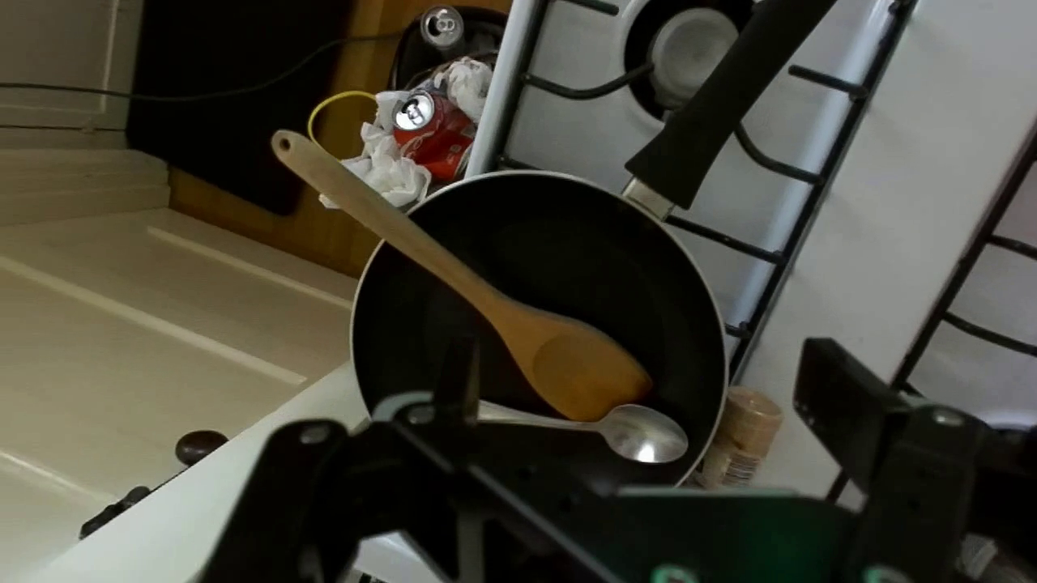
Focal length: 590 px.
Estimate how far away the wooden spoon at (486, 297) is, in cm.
39.9
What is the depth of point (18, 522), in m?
0.631
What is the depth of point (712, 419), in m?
0.395
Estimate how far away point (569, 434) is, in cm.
44.5
